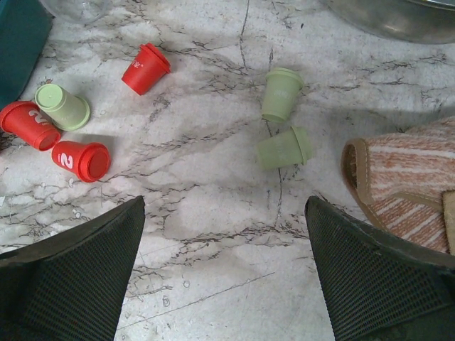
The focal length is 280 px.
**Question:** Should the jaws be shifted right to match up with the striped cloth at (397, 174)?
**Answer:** Yes.

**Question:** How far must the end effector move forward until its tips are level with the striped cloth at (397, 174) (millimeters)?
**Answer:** Around 41 mm.

